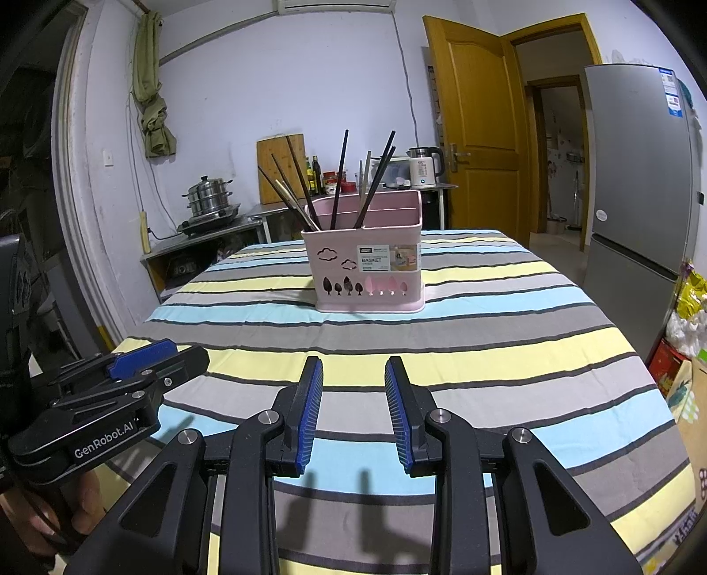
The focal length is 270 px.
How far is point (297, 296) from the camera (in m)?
0.413
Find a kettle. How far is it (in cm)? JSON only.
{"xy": [423, 176], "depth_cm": 138.0}
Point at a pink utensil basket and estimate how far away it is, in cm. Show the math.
Position in the image: (366, 270)
Edges: (307, 255), (420, 251)
Size in the image = √((420 - 307)² + (255 - 251)²) = 113 px
Actual size ≈ 13.8 cm
Distance from the camera = focal length × actual size / size in the image = 270 × 13.8 / 113 = 33.0 cm
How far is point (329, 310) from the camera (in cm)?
36.4
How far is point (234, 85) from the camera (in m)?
1.278
